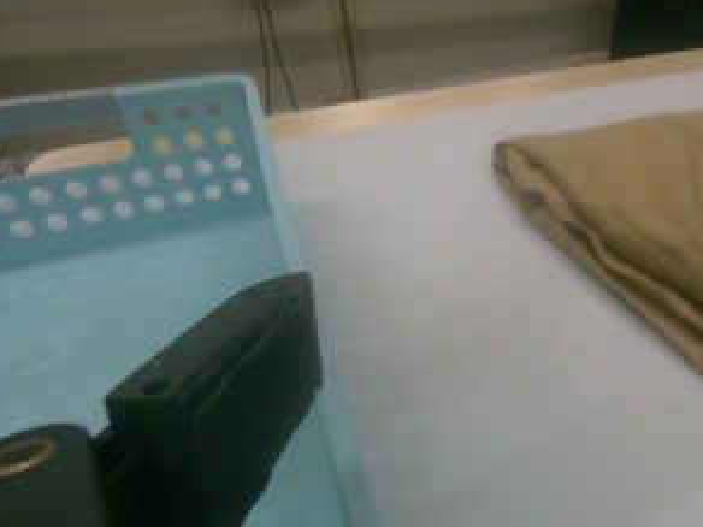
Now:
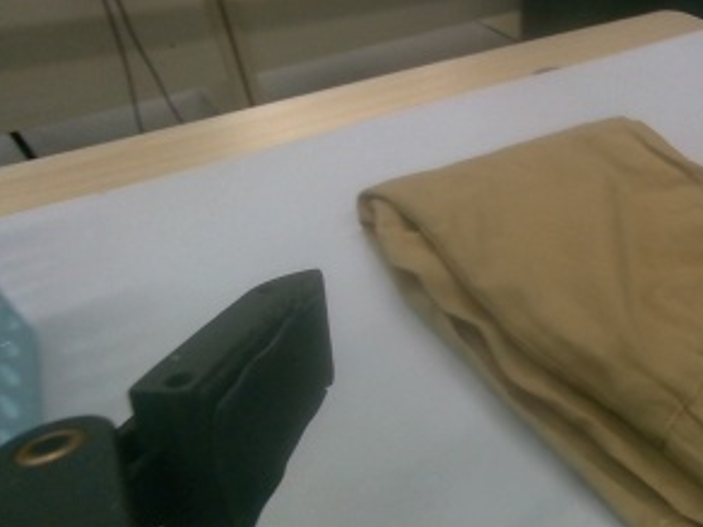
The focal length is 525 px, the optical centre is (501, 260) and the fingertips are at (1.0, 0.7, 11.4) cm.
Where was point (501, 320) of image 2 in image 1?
[601, 226]
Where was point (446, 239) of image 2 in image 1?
[563, 173]
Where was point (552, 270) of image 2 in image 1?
[642, 198]
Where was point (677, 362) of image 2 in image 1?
out of view
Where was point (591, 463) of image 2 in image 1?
[664, 321]
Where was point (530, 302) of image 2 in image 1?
[626, 213]
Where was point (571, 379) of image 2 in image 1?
[651, 265]
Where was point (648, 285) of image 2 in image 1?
out of view
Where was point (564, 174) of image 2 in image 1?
[653, 142]
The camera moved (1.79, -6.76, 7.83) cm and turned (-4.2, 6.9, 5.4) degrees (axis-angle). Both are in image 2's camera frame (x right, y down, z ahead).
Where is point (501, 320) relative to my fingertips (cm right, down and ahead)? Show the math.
In image 1: (601, 226)
Lens distortion: small
With the camera's turn undone = (601, 226) rotated by (4.2, -6.9, -5.4) degrees = (532, 182)
Disparity in y = 182 - 320 = -138 px
Pixels from centre = 182 - 260 = -78 px
Depth = (focal length * move down - pixels from centre * move ahead) / disparity = (525 * (-6.76) - (-78) * 7.83) / (-138) = (-3549 - (-610.74)) / (-138) = -2938.26 / (-138) = 21.3 cm
Right of the camera = (x - centre x) * depth / focal length = (501 - 501) * 21.3 / 525 = 0.0 cm
Down from the camera = (y - centre y) * depth / focal length = (320 - 260) * 21.3 / 525 = 2.4 cm
Offset = (right, down, depth) - fingertips = (0.0, 2.4, 21.3) - (1.0, 0.7, 11.4) = (-1.0, 1.7, 9.9) cm
Would the fingertips close on that exact spot? no
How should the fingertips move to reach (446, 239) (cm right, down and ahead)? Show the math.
In image 1: (563, 173)
Lens distortion: small
With the camera's turn undone = (563, 173) rotated by (4.2, -6.9, -5.4) degrees = (490, 131)
Disparity in y = 131 - 239 = -108 px
Pixels from centre = 131 - 260 = -129 px
Depth = (focal length * move down - pixels from centre * move ahead) / disparity = (525 * (-6.76) - (-129) * 7.83) / (-108) = (-3549 - (-1010.07)) / (-108) = -2538.93 / (-108) = 23.5 cm
Right of the camera = (x - centre x) * depth / focal length = (446 - 501) * 23.5 / 525 = -2.5 cm
Down from the camera = (y - centre y) * depth / focal length = (239 - 260) * 23.5 / 525 = -0.9 cm
Offset = (right, down, depth) - fingertips = (-2.5, -0.9, 23.5) - (1.0, 0.7, 11.4) = (-3.5, -1.6, 12.1) cm
Would the fingertips close on that exact spot? no
